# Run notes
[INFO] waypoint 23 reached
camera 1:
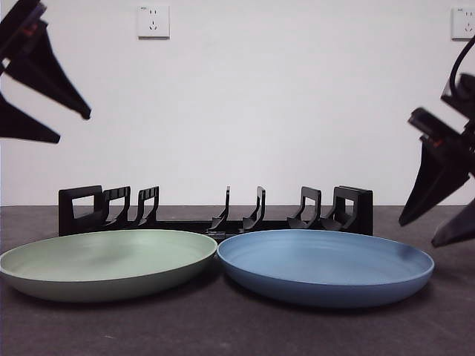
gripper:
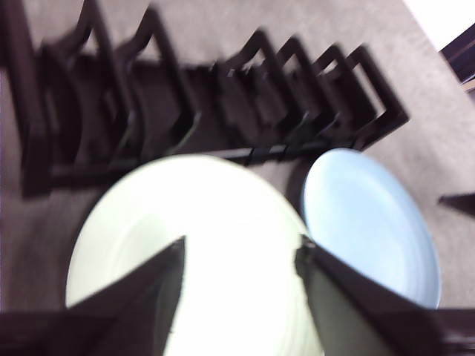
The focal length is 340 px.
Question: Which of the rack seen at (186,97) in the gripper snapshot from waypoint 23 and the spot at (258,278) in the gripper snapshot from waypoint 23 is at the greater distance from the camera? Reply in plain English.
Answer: Between the spot at (258,278) in the gripper snapshot from waypoint 23 and the rack seen at (186,97) in the gripper snapshot from waypoint 23, the one that lies farther from the camera is the spot at (258,278) in the gripper snapshot from waypoint 23.

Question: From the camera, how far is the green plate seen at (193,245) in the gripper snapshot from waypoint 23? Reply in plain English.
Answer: Seen from the camera, the green plate seen at (193,245) in the gripper snapshot from waypoint 23 lies at a depth of 10.9 inches.

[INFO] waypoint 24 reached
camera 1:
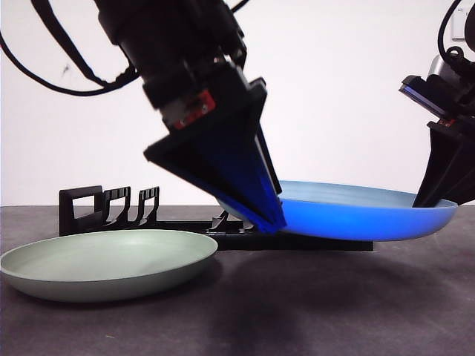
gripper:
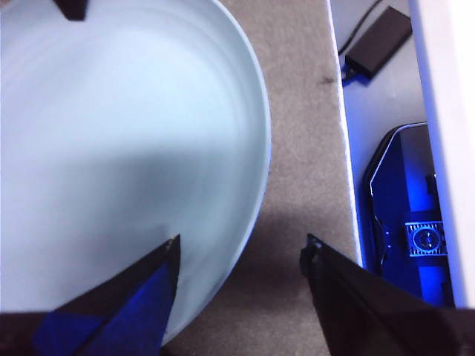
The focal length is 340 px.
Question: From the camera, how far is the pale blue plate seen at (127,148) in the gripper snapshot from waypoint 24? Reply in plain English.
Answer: From the look of it, the pale blue plate seen at (127,148) in the gripper snapshot from waypoint 24 is 7.7 inches from the camera.

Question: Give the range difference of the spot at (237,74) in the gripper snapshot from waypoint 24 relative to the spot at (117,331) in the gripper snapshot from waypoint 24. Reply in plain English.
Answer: Compared with the spot at (117,331) in the gripper snapshot from waypoint 24, the spot at (237,74) in the gripper snapshot from waypoint 24 is farther from the lens by 3.5 inches.

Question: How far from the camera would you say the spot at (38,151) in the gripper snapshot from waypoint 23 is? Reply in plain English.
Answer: The camera is separated from the spot at (38,151) in the gripper snapshot from waypoint 23 by 7.5 inches.

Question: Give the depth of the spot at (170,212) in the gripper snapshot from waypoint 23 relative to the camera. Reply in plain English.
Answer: The spot at (170,212) in the gripper snapshot from waypoint 23 sits 11.0 inches from the camera.

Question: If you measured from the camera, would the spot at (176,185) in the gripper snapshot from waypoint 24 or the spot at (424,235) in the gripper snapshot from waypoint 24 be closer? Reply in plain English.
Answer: Depth-wise, of the spot at (176,185) in the gripper snapshot from waypoint 24 and the spot at (424,235) in the gripper snapshot from waypoint 24, the nearer is the spot at (176,185) in the gripper snapshot from waypoint 24.

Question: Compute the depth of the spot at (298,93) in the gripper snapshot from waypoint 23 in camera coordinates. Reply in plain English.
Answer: From where the picture was taken, the spot at (298,93) in the gripper snapshot from waypoint 23 is about 12.4 inches away.

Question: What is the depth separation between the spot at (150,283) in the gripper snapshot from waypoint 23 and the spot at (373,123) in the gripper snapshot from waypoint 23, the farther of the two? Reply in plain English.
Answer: Measured from the camera, the spot at (373,123) in the gripper snapshot from waypoint 23 sits behind the spot at (150,283) in the gripper snapshot from waypoint 23 by 13.2 inches.

